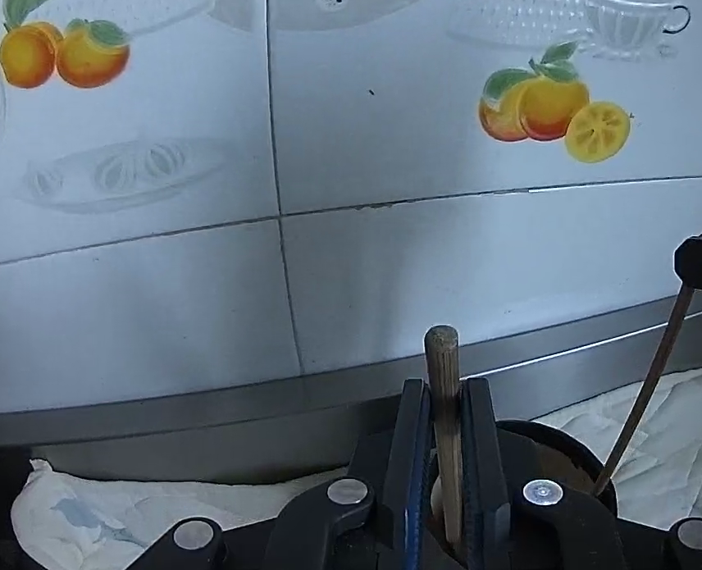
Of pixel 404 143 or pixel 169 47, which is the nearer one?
pixel 169 47

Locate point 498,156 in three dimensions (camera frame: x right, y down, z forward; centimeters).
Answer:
(7.4, -6.6, 24.5)

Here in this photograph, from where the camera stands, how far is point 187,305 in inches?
10.24

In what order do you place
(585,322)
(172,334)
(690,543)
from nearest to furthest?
(690,543) < (172,334) < (585,322)

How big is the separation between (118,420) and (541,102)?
299 mm

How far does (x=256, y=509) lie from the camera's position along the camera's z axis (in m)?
0.31

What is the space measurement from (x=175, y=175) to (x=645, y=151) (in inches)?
10.30

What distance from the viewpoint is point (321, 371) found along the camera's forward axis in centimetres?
30.9

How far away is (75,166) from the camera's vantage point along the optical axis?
0.667 feet

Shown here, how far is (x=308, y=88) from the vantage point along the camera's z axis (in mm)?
208

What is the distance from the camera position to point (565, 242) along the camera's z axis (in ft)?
0.95

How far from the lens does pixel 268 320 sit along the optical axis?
276 mm

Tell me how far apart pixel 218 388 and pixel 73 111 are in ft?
0.59

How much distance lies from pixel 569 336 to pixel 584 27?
201mm

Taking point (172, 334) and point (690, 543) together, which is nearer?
point (690, 543)

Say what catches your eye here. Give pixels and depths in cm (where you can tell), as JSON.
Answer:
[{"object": "tiled wall", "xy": [365, 151], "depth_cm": 23.0}, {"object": "dark round holder cup", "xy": [562, 450], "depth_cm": 25.9}, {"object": "chopstick", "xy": [648, 389]}, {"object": "light wooden-handled utensil", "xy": [444, 389], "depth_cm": 12.2}]

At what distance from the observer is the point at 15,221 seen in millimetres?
210

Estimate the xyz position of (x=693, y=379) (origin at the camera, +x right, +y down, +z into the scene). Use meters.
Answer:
(0.288, 0.086, 0.355)
